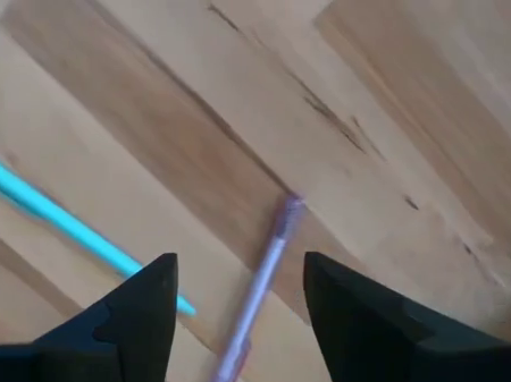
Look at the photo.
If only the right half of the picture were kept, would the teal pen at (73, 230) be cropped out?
Yes.
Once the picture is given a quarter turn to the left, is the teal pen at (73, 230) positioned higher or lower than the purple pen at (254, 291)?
Lower.
